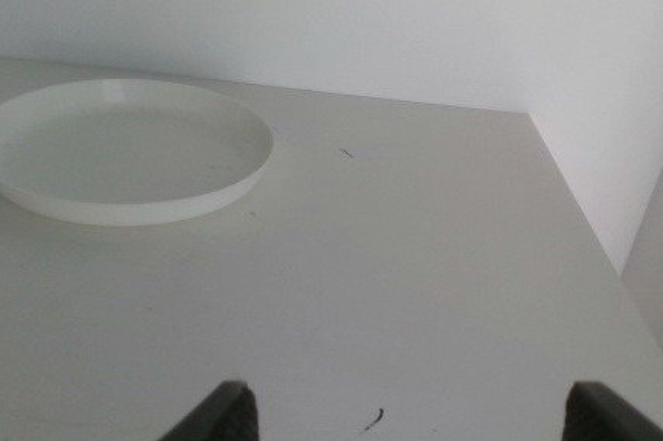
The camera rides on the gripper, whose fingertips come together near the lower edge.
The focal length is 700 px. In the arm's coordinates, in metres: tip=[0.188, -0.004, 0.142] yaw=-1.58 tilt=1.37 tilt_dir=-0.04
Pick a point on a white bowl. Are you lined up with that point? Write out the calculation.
White bowl: at (120, 150)
Spot straight below the gripper: below the image
Offset right in the image ≈ -0.169 m
Offset up in the image ≈ 0.359 m
Image right, in the arm's axes = (cos(yaw), sin(yaw)) = (cos(-1.58), sin(-1.58)) = (-0.009, -1.000)
Image up, in the arm's axes = (-sin(yaw), cos(yaw)) = (1.000, -0.009)
Move = offset right · image right + offset up · image up = -0.169 · (-0.009, -1.000) + 0.359 · (1.000, -0.009) = (0.361, 0.166) m
Target = tip + move = (0.188, -0.004) + (0.361, 0.166) = (0.549, 0.162) m
Distance to move = √(0.361² + 0.166²) = 0.397 m
Lined up (within 0.02 m)? 0.397 ≥ 0.02, so no
